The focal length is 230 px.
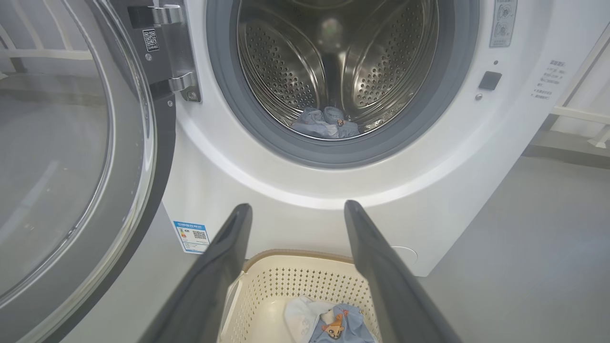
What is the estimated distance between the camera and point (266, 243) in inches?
19.27

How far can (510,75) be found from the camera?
28.2cm

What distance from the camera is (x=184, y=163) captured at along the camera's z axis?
37.5cm

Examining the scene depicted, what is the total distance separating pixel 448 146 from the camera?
34.8cm

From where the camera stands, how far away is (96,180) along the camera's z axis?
0.702 ft

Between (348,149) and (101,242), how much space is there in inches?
12.35

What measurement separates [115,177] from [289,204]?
0.850 ft

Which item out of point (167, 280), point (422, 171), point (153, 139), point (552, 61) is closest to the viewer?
point (153, 139)

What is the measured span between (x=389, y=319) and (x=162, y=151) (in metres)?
0.30

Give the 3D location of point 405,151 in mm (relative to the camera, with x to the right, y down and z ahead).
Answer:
(162, -19, 364)

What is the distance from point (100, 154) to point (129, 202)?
66 mm

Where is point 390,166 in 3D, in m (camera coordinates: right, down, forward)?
(0.144, 0.003, 0.380)

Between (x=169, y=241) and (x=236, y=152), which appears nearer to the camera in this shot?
(x=236, y=152)

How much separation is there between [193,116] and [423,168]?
36.1 centimetres

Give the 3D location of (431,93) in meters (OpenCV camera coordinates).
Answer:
(0.175, -0.096, 0.313)

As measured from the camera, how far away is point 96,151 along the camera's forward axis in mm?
212

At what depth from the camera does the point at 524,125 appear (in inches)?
11.93

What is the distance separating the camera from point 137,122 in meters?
0.20

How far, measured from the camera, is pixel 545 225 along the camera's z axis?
0.74 meters

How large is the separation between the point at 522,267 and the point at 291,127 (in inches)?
28.60

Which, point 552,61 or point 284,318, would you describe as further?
point 284,318

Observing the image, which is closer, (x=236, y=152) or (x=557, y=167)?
(x=236, y=152)

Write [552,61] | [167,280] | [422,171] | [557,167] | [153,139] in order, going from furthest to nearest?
[557,167], [167,280], [422,171], [552,61], [153,139]
